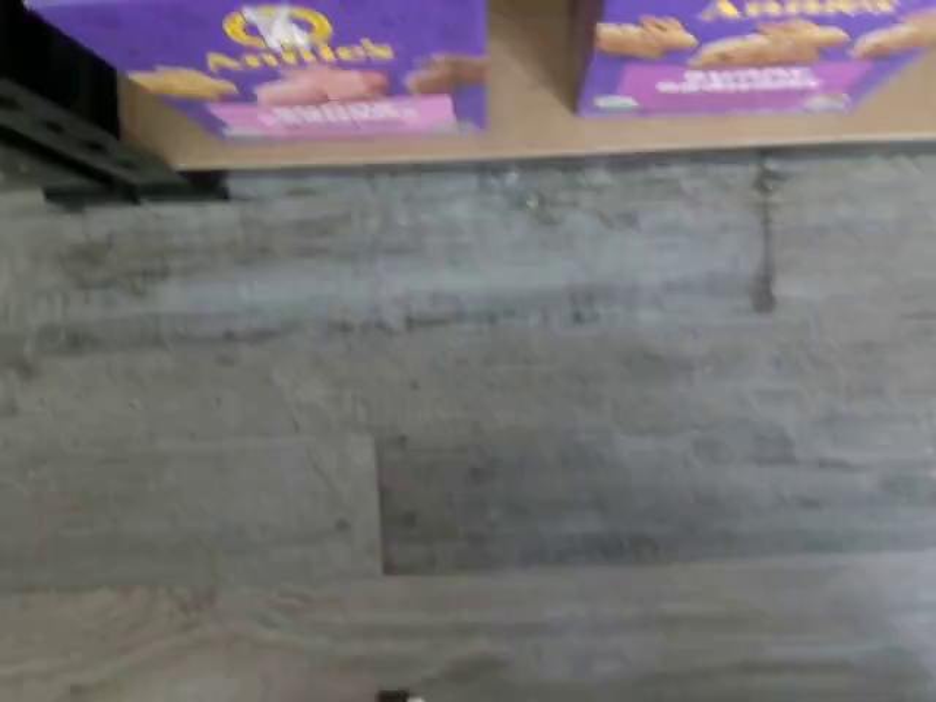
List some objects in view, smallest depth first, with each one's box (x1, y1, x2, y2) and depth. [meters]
1. purple snack box: [29, 0, 487, 140], 0.326 m
2. purple snack box: [576, 0, 936, 117], 0.363 m
3. wooden shelf: [121, 0, 936, 170], 0.456 m

